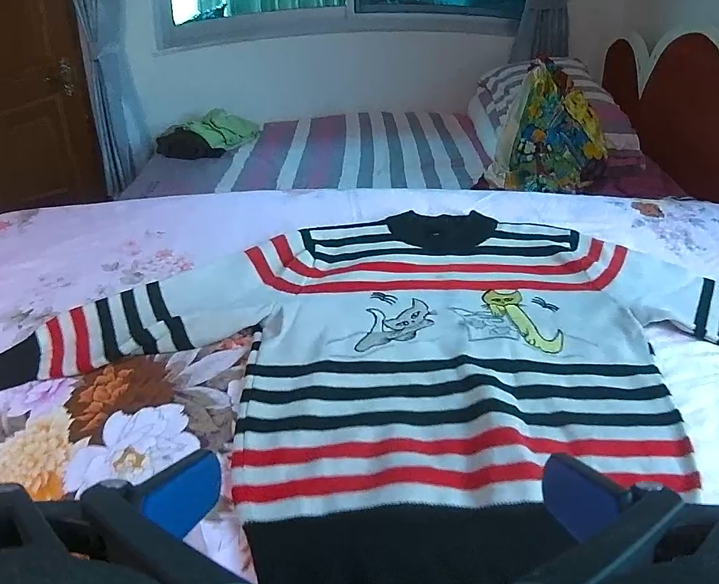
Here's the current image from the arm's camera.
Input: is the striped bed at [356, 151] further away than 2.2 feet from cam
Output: Yes.
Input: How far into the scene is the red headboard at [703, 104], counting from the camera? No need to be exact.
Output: Around 4 feet.
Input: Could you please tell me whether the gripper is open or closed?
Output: It is open.
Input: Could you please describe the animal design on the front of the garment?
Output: It shows two cartoon cats, one grey and one yellow.
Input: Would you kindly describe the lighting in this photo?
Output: Indoor daylight, fairly bright on the nearer bed.
